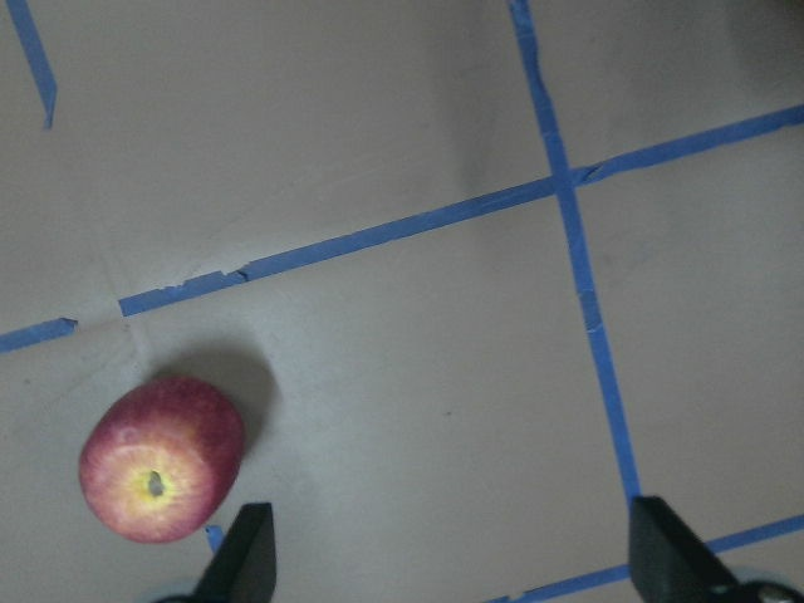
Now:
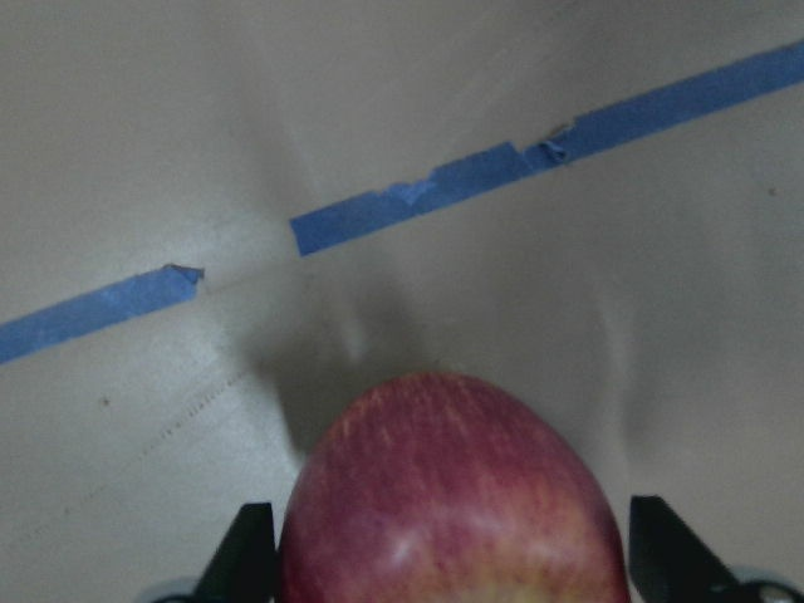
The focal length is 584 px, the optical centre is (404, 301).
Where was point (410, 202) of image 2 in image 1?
[173, 295]
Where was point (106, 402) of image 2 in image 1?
[28, 382]
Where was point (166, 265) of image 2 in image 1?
[59, 317]
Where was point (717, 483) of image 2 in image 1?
[335, 442]
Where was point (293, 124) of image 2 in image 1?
[120, 258]
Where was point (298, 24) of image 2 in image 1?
[123, 216]
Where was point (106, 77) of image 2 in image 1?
[37, 233]
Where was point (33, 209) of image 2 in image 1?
[0, 289]
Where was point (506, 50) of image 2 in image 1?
[216, 232]
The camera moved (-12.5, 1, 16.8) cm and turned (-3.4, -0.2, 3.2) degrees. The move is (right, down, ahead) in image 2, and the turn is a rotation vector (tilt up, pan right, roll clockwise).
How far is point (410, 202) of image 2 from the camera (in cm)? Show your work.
Match in image 1: (173, 295)
Lens distortion: small
With the camera's turn undone = (173, 295) rotated by (3.4, 0.2, -3.2) degrees = (174, 273)
Disparity in x = 174 - 410 = -236 px
Pixels from centre = 174 - 404 = -230 px
Depth = (focal length * move right - pixels from centre * move ahead) / disparity = (584 * (-12.5) - (-230) * 16.8) / (-236) = (-7300 - (-3864)) / (-236) = -3436 / (-236) = 14.6 cm
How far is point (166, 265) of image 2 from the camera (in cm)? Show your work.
Match in image 1: (59, 317)
Lens distortion: small
With the camera's turn undone = (59, 317) rotated by (3.4, 0.2, -3.2) degrees = (62, 301)
Disparity in x = 62 - 166 = -104 px
Pixels from centre = 62 - 404 = -342 px
Depth = (focal length * move right - pixels from centre * move ahead) / disparity = (584 * (-12.5) - (-342) * 16.8) / (-104) = (-7300 - (-5745.6)) / (-104) = -1554.4 / (-104) = 14.9 cm
